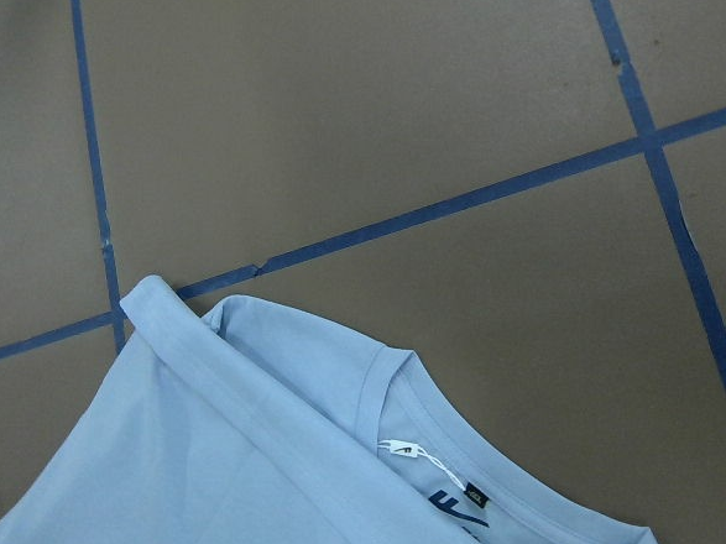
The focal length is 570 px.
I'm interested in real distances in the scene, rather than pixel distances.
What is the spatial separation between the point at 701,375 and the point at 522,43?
22.6 cm

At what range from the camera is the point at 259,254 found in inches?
16.18

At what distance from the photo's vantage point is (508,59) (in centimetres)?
36.7

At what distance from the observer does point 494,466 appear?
1.093 feet

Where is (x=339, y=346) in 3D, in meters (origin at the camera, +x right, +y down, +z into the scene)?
(-0.015, 0.049, 0.377)

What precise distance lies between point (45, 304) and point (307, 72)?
286 millimetres

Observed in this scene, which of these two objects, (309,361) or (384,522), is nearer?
(384,522)

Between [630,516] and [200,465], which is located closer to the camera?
[630,516]

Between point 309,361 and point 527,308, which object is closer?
point 527,308

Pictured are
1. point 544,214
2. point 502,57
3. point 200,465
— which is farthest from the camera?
point 200,465

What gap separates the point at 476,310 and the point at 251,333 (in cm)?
15.8

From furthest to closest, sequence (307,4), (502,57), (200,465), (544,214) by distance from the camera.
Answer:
1. (307,4)
2. (200,465)
3. (502,57)
4. (544,214)

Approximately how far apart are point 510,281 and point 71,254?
0.353 metres

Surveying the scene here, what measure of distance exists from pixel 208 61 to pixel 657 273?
0.358m

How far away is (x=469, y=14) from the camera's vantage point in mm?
381

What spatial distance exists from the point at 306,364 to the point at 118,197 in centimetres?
21.6

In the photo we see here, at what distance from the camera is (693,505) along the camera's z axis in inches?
11.67

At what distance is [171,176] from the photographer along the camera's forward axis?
0.449 meters

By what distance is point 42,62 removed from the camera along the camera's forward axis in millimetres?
519

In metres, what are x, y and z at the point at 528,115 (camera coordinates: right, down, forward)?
(0.104, -0.098, 0.357)

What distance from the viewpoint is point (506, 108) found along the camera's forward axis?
0.363 meters

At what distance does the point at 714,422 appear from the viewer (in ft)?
0.980

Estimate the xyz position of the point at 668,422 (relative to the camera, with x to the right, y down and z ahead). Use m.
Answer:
(0.166, 0.082, 0.306)
